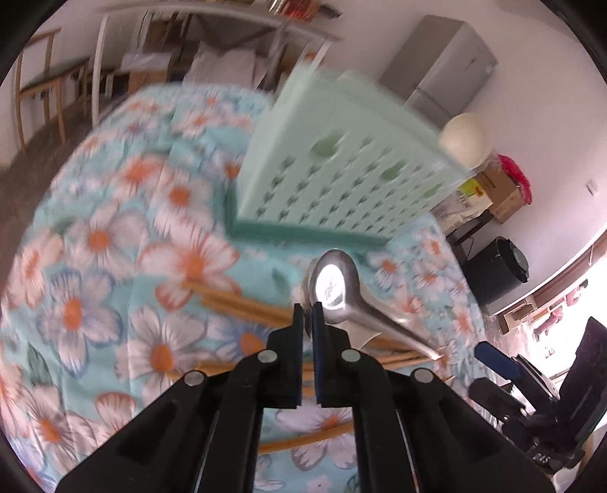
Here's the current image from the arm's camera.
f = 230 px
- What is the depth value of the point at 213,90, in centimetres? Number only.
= 27.7
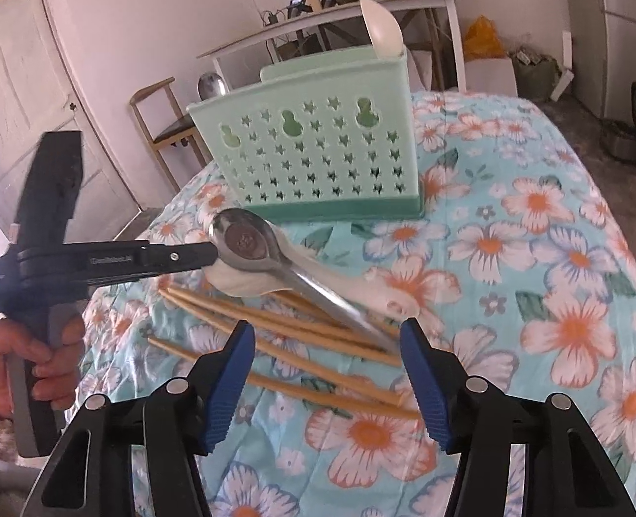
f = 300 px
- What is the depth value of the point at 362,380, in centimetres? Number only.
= 16.0
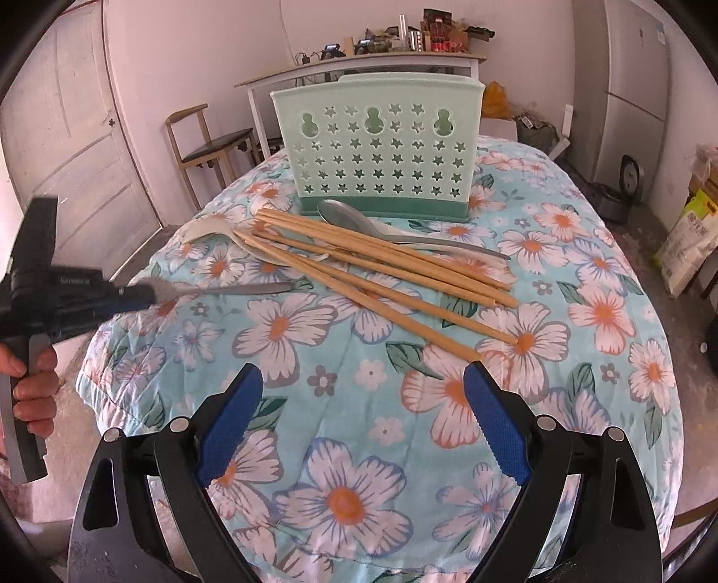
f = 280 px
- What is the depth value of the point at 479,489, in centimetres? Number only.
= 9.7
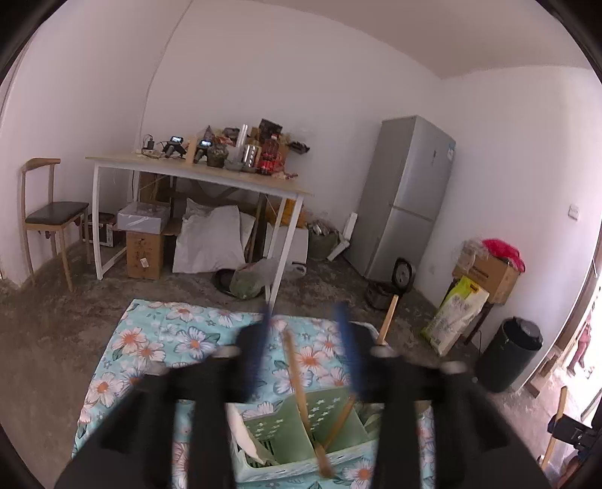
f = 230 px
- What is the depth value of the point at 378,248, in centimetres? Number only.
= 195.4
